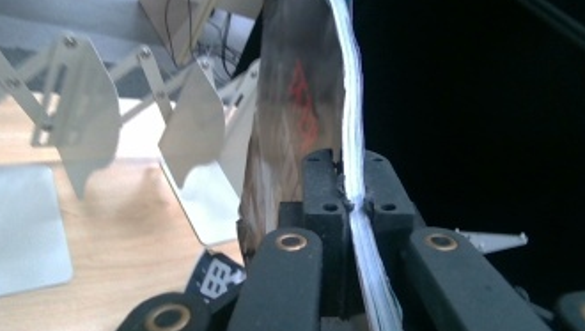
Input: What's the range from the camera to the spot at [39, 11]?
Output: Close to 160.2 cm.
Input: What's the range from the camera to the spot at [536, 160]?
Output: Close to 110.3 cm.
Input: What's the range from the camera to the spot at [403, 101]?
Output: Close to 141.6 cm.
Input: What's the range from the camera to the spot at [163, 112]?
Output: Close to 45.1 cm.
